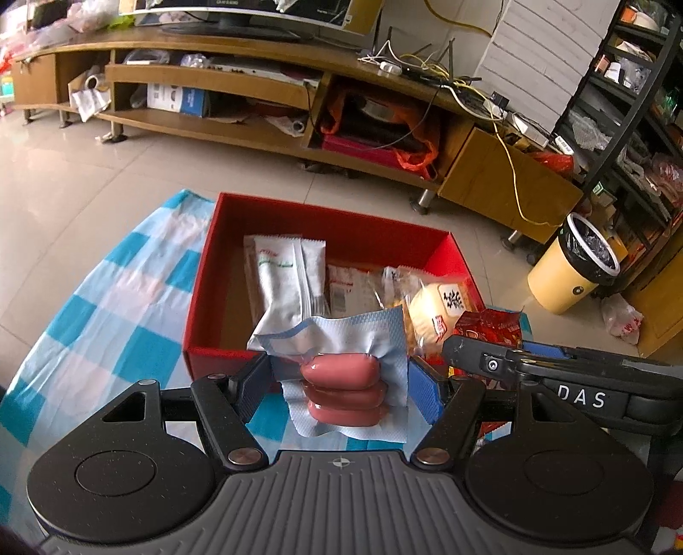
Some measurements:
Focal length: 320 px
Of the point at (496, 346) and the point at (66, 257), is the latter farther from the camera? yes
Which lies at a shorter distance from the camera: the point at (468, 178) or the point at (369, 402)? the point at (369, 402)
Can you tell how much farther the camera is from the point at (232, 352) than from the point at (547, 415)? 0.130 m
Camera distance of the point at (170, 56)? 0.636 m
